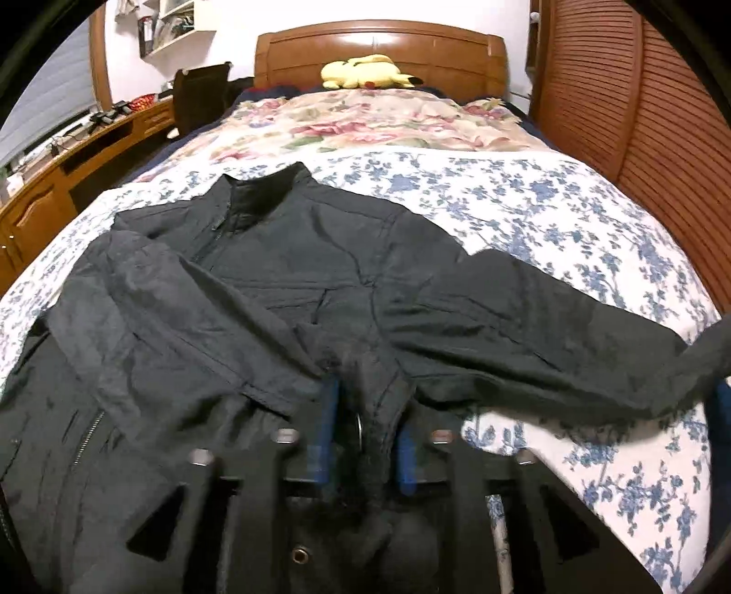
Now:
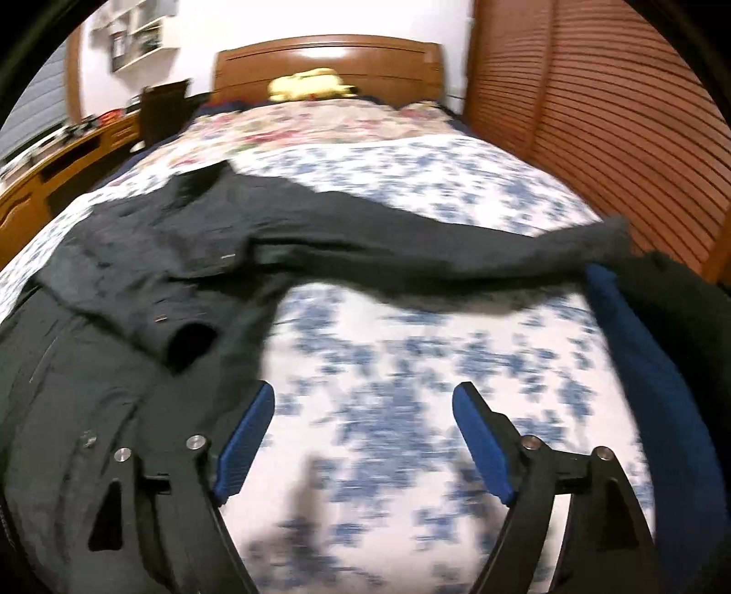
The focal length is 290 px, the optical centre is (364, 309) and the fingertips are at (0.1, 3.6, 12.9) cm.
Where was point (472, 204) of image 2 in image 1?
[613, 271]
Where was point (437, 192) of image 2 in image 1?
[576, 246]
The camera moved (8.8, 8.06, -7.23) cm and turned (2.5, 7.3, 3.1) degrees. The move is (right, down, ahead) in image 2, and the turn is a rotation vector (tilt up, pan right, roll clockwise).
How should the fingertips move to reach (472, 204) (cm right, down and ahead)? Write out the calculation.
Same point in image 1: (613, 271)
Lens distortion: too large to triangulate
Estimated depth ≈ 28.6 cm
Right of the camera ≈ 11.8 cm
Down from the camera ≈ -11.5 cm
Offset = (right, down, depth) - fingertips = (11.8, -11.5, 28.6) - (0.1, 3.6, 12.9) = (11.7, -15.1, 15.7) cm
Would closing now pinch that exact spot? no
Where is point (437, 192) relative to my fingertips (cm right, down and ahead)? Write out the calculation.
Same point in image 1: (576, 246)
Lens distortion: too large to triangulate
Estimated depth ≈ 31.0 cm
Right of the camera ≈ 8.4 cm
Down from the camera ≈ -13.7 cm
Offset = (right, down, depth) - fingertips = (8.4, -13.7, 31.0) - (0.1, 3.6, 12.9) = (8.3, -17.3, 18.1) cm
Would closing now pinch that exact spot? no
